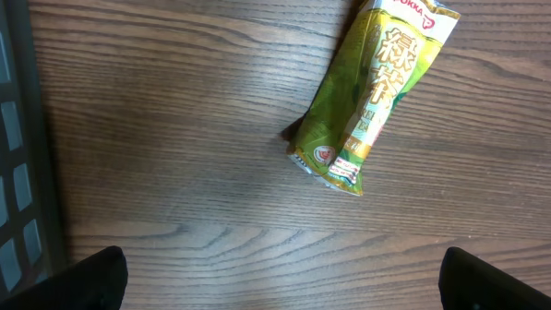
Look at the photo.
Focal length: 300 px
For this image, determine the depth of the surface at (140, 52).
8.3 inches or so.
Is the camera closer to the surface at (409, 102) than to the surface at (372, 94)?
no
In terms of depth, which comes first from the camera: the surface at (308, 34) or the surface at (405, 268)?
The nearer one is the surface at (308, 34).
